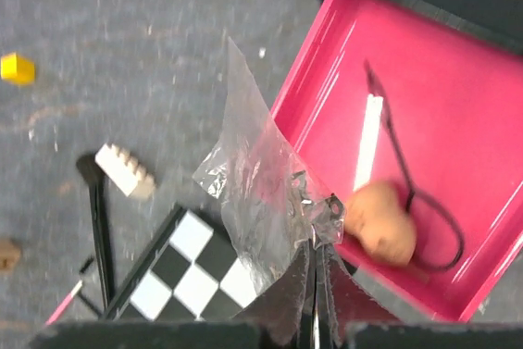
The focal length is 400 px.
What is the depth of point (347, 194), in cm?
27.9
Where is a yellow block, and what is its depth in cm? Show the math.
Location: (16, 66)
Edges: (17, 55), (17, 85)
Apparent size = 85 - 55 = 30 px
True size ≈ 3.8 cm
Depth = focal length · true size / apparent size = 400 · 3.8 / 30 = 50.7 cm
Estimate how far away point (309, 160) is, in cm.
28.4
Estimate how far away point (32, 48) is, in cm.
53.2
